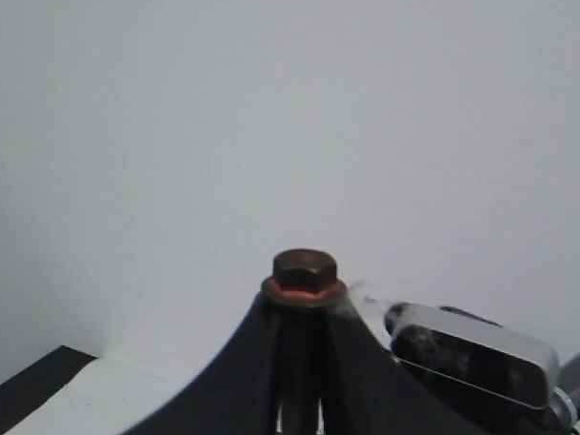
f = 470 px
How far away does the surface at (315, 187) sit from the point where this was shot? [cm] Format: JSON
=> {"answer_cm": 61.1}
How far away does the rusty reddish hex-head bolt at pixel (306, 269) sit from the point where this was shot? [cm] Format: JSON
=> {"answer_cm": 10.3}
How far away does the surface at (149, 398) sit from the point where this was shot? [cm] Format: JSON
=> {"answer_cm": 72.9}
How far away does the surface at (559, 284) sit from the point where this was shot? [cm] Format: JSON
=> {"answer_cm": 57.1}
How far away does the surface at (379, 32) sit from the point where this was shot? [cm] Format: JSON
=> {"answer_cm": 52.8}
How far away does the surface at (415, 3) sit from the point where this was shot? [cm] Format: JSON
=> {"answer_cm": 50.7}
